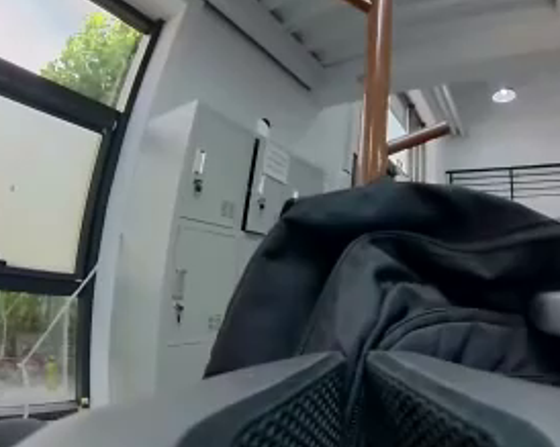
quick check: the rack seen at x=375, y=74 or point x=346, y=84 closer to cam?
the rack seen at x=375, y=74

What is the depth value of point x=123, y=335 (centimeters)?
122.1 centimeters

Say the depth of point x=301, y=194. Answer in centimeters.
163.2 centimeters

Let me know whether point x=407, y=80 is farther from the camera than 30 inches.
yes

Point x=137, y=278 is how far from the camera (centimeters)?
120.0 centimeters

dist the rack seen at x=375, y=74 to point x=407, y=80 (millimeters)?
2026 millimeters

